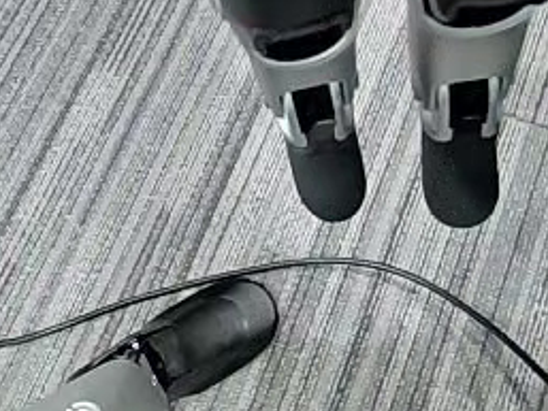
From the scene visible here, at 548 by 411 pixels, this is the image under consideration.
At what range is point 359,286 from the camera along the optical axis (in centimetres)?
61.9

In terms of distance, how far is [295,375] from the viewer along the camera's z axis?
0.602m

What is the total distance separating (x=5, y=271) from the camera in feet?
1.948

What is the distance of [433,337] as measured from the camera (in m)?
0.609

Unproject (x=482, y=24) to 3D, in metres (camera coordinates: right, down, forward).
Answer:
(0.033, -0.029, 0.107)

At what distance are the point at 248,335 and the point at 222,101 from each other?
22.0 cm

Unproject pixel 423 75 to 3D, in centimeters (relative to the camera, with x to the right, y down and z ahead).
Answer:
(2.8, -2.5, 12.9)

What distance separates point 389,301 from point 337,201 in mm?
468

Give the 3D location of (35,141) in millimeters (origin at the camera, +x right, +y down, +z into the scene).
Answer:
(-227, -60, 611)

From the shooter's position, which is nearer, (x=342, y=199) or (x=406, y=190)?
(x=342, y=199)

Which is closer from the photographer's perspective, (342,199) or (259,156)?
(342,199)

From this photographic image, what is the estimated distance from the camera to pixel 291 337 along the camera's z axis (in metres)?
0.609

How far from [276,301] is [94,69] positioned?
280mm

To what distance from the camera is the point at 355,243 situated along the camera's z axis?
61.1cm

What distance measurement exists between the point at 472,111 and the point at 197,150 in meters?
0.506

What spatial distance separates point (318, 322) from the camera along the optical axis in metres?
0.612

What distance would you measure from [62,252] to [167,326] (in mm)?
121

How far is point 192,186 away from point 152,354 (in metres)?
0.157

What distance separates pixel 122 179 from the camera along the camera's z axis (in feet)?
2.017

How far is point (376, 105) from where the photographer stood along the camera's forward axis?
63.3 centimetres
